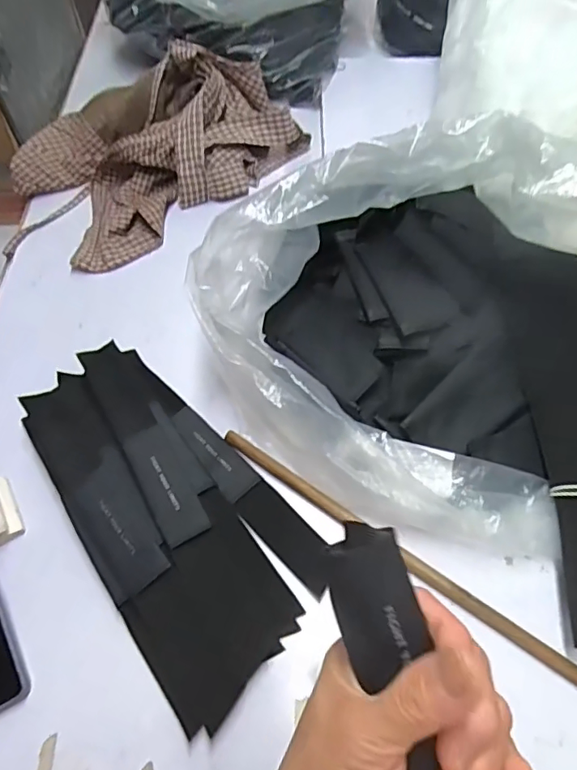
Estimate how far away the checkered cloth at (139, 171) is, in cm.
69.5
